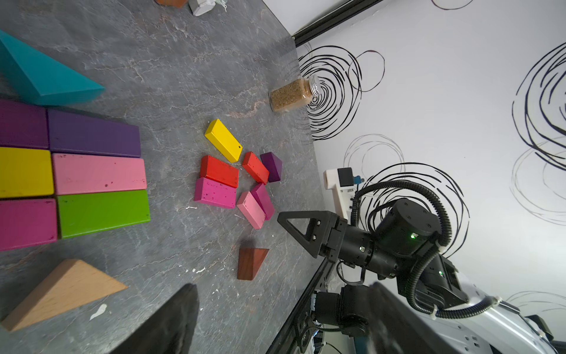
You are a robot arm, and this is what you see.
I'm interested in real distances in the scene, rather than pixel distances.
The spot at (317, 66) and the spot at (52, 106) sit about 75.3 centimetres from each other.
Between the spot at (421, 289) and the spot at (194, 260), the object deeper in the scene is the spot at (421, 289).
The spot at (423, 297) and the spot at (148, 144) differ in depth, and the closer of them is the spot at (148, 144).
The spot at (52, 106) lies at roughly 15.6 centimetres from the camera.
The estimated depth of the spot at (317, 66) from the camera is 74.5 centimetres.
